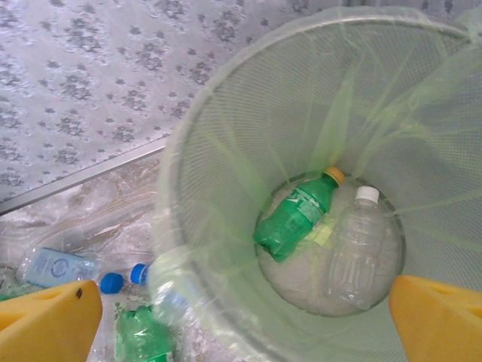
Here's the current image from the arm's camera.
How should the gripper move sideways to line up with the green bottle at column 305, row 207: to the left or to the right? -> Right
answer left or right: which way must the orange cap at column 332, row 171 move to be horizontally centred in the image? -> Left
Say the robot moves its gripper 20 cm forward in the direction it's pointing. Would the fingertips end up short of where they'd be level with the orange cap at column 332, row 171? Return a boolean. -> True
